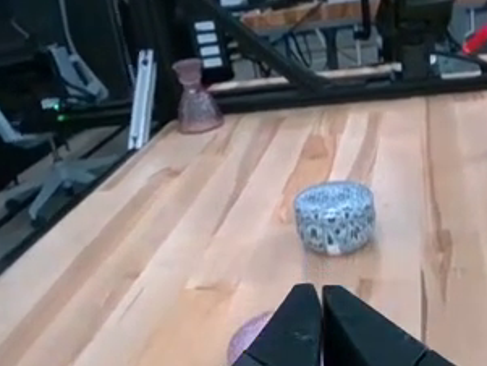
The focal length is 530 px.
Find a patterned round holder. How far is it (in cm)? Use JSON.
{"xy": [334, 203], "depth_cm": 39.1}
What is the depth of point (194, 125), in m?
0.725
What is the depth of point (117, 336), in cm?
36.1
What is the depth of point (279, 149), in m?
0.613
